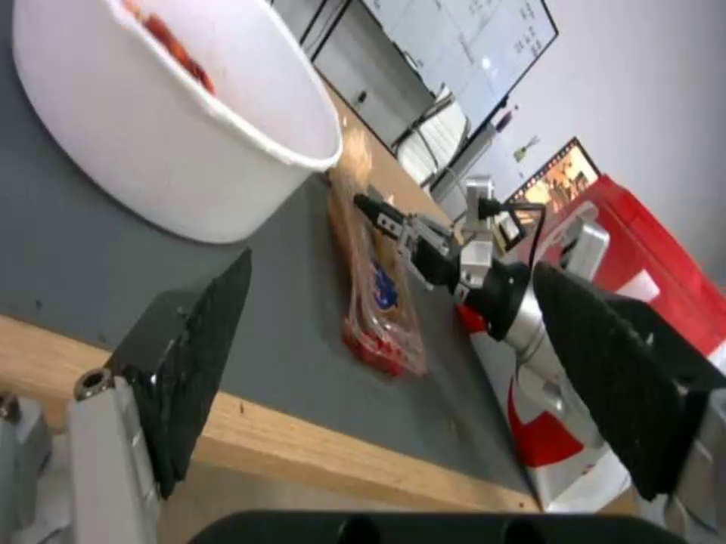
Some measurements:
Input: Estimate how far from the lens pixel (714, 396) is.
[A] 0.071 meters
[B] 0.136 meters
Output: [A] 0.071 meters
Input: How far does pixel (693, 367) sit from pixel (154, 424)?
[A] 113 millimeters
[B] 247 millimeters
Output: [A] 113 millimeters
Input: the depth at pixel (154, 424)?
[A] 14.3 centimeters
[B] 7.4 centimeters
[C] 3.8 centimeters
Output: [B] 7.4 centimeters
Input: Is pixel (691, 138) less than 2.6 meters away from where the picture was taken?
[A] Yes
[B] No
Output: [B] No
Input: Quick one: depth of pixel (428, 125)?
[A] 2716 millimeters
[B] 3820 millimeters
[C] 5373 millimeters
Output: [A] 2716 millimeters
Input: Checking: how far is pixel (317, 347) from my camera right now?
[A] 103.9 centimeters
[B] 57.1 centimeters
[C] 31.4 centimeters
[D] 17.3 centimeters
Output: [C] 31.4 centimeters
